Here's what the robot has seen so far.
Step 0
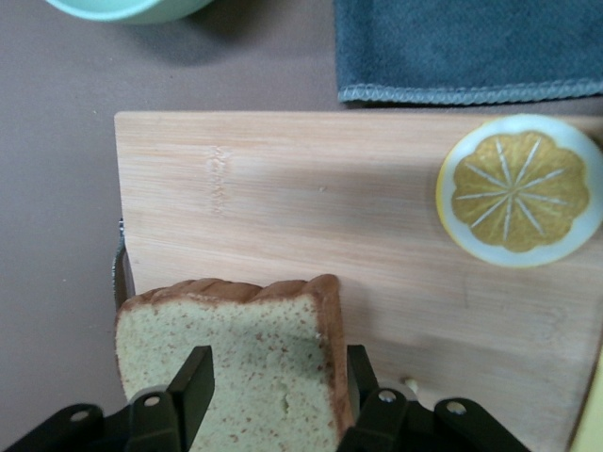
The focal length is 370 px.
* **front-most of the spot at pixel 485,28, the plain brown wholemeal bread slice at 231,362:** the spot at pixel 485,28
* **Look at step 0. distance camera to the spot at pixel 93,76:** 219 mm
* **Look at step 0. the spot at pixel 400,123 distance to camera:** 152 mm
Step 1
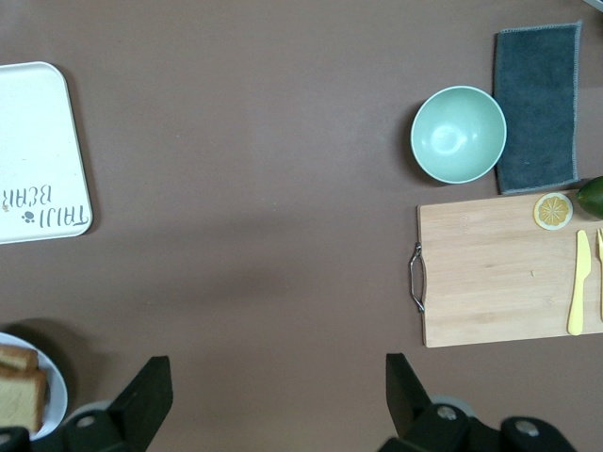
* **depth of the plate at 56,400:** 602 mm
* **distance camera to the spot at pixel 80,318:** 608 mm
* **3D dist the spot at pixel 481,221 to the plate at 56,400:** 753 mm
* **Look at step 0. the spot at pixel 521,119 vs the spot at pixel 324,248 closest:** the spot at pixel 521,119
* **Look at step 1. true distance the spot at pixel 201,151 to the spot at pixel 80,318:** 351 mm
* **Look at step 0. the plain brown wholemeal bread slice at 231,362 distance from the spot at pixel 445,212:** 130 mm
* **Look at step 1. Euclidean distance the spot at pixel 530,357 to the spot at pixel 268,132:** 569 mm
